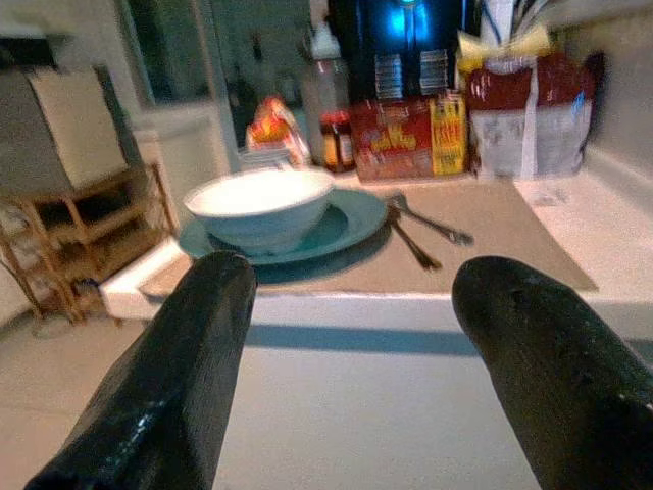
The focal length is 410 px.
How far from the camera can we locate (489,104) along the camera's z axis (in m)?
0.568

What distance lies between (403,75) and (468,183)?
294 millimetres

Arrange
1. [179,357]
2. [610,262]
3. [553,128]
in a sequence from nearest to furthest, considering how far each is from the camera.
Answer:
[179,357] → [610,262] → [553,128]

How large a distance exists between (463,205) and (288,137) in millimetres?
319

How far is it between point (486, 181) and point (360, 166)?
7.51 inches

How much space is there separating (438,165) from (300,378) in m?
0.385

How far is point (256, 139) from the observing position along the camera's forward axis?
686mm

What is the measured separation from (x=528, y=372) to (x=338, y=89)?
72.3 centimetres

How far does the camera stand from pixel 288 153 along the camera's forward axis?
0.602 meters

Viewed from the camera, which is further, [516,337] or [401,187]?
[401,187]

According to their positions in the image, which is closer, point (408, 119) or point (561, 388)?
point (561, 388)

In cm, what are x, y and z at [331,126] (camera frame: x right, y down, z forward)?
(0.9, -19.4, 70.4)

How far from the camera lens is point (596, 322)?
0.068 m

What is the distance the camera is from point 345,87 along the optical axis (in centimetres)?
74.1

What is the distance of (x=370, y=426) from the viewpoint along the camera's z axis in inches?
15.98

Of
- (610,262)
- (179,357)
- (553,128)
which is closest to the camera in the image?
(179,357)

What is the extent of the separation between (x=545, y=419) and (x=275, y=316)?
30.3 cm

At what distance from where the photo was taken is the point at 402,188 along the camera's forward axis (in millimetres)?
598

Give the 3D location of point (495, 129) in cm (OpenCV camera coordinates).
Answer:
(23.5, -15.4, 57.0)

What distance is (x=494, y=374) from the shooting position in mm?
89

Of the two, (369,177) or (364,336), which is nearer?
(364,336)

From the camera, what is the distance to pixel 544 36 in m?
0.662

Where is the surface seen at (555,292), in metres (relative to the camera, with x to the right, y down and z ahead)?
(0.042, 0.010, 0.076)
